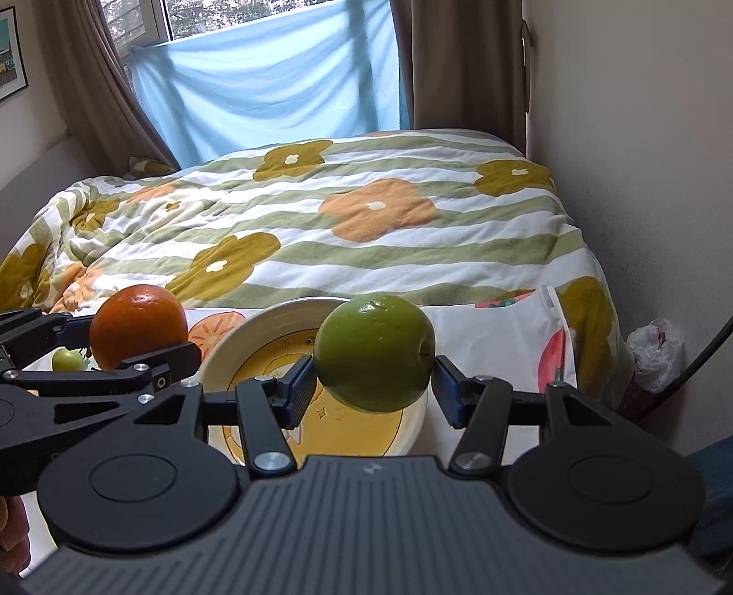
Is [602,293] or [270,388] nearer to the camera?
[270,388]

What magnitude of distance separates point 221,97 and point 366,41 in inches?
28.24

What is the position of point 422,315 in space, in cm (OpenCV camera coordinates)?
(2.0, 1.3, 13.0)

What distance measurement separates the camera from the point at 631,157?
601mm

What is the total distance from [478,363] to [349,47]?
143.0cm

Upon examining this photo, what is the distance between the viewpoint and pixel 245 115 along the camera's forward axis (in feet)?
4.58

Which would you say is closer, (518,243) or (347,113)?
(518,243)

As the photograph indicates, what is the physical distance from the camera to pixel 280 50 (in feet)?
3.96

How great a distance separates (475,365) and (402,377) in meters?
0.20

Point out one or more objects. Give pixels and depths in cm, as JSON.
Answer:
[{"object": "flowered quilt", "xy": [321, 229], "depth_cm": 79.1}, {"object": "round green apple", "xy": [374, 353], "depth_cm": 11.9}]

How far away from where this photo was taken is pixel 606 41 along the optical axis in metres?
0.53

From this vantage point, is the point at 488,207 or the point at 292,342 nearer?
the point at 292,342

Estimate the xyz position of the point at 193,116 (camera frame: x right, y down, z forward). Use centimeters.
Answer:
(-87.1, -81.1, 137.7)

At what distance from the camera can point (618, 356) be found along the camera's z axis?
1.619ft

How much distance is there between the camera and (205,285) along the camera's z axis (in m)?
0.70

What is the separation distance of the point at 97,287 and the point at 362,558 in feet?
3.66

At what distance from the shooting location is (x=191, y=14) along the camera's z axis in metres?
1.05

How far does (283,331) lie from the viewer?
330mm
